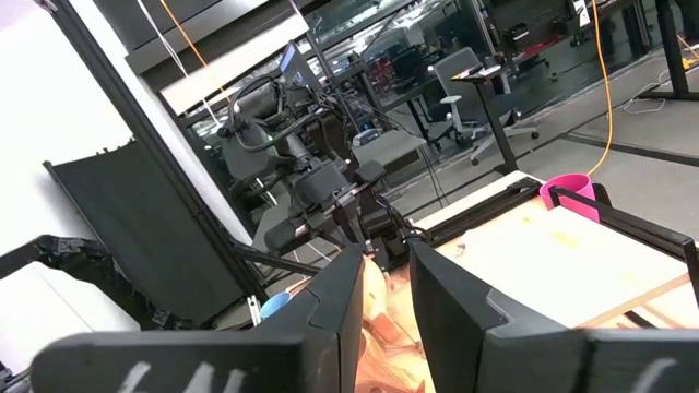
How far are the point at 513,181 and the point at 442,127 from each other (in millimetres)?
3364

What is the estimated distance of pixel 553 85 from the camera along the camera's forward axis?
3.811 meters

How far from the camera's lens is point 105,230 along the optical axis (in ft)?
9.699

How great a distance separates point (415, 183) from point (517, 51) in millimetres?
1949

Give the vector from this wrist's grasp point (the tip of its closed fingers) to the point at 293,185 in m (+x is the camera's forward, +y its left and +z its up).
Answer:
(0.334, 0.089, 0.033)

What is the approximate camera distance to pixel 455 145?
13.917 feet

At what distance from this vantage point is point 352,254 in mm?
97

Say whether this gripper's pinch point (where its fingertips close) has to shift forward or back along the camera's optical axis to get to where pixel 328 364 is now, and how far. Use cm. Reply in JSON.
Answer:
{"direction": "back", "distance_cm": 6.2}

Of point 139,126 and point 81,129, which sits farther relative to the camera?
point 81,129

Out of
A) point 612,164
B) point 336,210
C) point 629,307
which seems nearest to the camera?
point 629,307

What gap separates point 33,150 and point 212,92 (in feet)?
5.065

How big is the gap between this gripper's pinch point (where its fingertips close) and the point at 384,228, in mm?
756

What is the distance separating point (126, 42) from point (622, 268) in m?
4.282

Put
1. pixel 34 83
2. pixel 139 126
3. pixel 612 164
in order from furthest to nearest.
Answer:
pixel 34 83, pixel 612 164, pixel 139 126

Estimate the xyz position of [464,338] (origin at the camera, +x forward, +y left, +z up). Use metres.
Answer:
(0.066, -0.020, -0.027)

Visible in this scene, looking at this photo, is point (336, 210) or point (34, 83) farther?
point (34, 83)

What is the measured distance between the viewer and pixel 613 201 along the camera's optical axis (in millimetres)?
2149

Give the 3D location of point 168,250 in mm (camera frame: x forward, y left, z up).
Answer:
(3232, 1723, -493)

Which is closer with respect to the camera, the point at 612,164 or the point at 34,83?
the point at 612,164

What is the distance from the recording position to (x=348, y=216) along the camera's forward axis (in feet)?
1.511

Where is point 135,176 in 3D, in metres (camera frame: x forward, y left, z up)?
(3.313, 2.078, 0.194)

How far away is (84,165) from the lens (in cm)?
306.8

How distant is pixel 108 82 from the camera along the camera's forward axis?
0.729m

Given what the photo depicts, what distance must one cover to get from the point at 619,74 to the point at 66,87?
5.597 metres

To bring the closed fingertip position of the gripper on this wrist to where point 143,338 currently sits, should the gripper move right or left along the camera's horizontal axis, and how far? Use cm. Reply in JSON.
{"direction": "left", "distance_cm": 3.2}

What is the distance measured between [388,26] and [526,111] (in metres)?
1.766

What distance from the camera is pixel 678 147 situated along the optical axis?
7.549 ft
